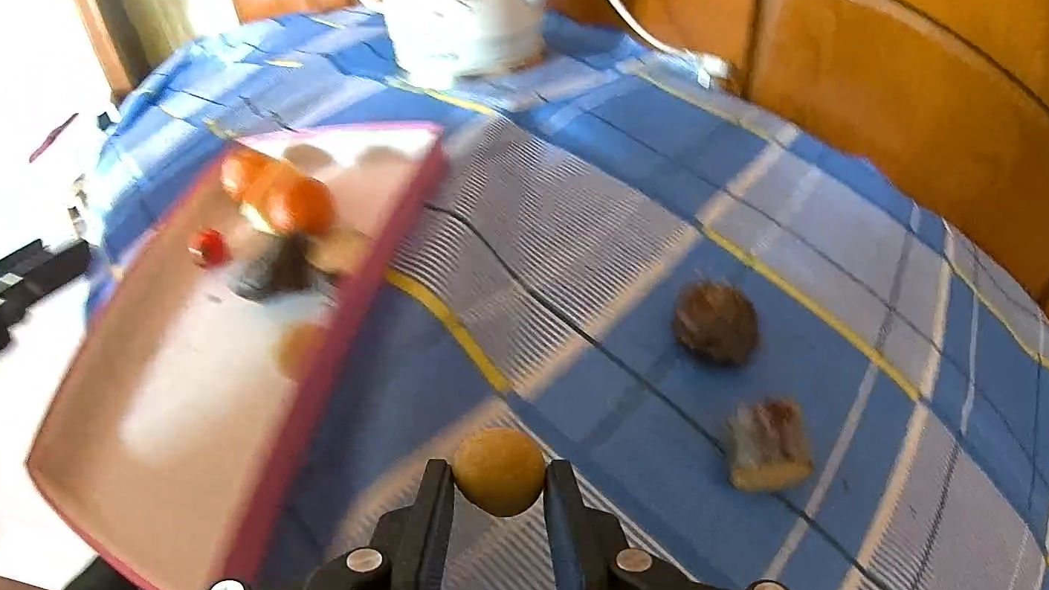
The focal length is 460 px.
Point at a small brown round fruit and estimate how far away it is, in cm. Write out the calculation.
Position in the image: (496, 463)
Opposite edges: (467, 437), (532, 502)
Size in pixels = √((532 - 467)² + (502 - 437)²) = 92 px
Actual size ≈ 2.4 cm
Distance = focal length · actual size / size in pixels = 460 · 2.4 / 92 = 12.0 cm
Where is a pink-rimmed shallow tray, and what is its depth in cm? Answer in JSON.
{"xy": [174, 434], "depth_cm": 19.3}
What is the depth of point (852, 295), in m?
0.213
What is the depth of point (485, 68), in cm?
36.3
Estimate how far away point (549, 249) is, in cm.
24.4
